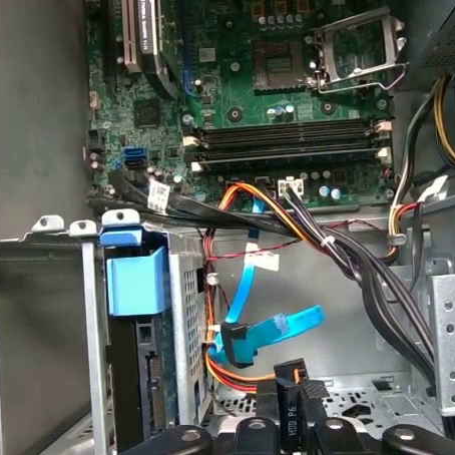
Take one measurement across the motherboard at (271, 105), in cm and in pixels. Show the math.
Real span ≈ 24.3 cm
Opposite edges: (90, 105), (391, 105)
Span in pixels = 391 - 90 = 301 px
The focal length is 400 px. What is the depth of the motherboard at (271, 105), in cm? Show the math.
Distance = focal length * real span / span in pixels = 400 * 24.3 / 301 = 32.3 cm
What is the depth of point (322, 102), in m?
0.319
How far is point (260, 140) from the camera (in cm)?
31.3
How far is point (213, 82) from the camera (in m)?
0.323
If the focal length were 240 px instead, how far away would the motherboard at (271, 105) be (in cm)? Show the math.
Distance = focal length * real span / span in pixels = 240 * 24.3 / 301 = 19.4 cm
